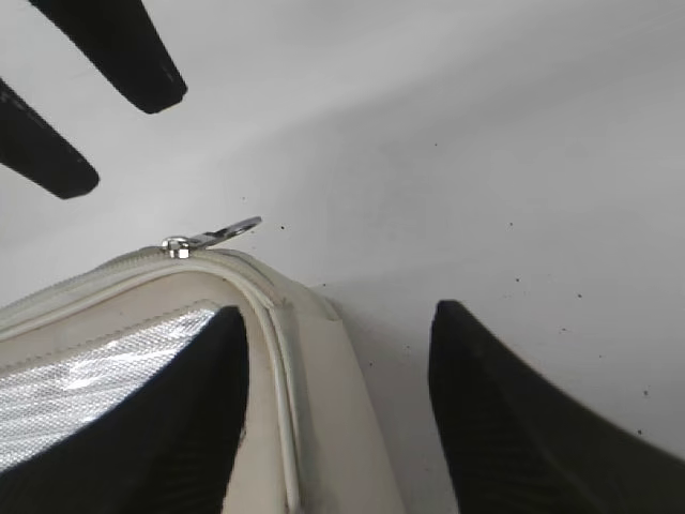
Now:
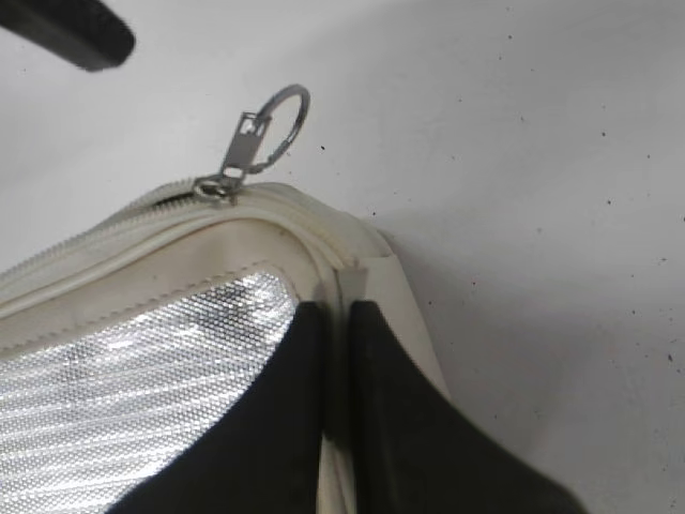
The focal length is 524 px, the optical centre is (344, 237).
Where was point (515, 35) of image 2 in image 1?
[441, 142]
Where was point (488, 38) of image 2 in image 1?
[420, 143]
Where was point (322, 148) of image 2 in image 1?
[282, 228]
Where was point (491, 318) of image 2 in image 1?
[422, 378]
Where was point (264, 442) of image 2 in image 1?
on the gripper
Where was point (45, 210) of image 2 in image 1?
[34, 275]
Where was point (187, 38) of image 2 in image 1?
[173, 132]
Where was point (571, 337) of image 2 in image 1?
hidden
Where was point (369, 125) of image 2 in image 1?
[323, 209]
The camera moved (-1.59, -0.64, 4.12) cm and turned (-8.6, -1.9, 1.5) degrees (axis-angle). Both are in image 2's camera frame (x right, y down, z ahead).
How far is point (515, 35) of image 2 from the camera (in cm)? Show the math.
In image 1: (441, 142)
Lens distortion: small
With the camera's turn undone = (441, 142) rotated by (8.6, 1.9, -1.5) degrees = (460, 54)
Shift in x = 460 - 515 = -55 px
Pixels from centre = 460 - 344 = 116 px
Depth = (focal length · move right - pixels from centre · move ahead) / shift = (524 · (-1.59) - 116 · 4.12) / (-55) = (-833.16 - 477.92) / (-55) = -1311.08 / (-55) = 23.8 cm
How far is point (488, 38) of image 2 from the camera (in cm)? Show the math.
In image 1: (420, 143)
Lens distortion: small
With the camera's turn undone = (420, 143) rotated by (8.6, 1.9, -1.5) degrees = (438, 56)
Shift in x = 438 - 488 = -50 px
Pixels from centre = 438 - 344 = 94 px
Depth = (focal length · move right - pixels from centre · move ahead) / shift = (524 · (-1.59) - 94 · 4.12) / (-50) = (-833.16 - 387.28) / (-50) = -1220.44 / (-50) = 24.4 cm
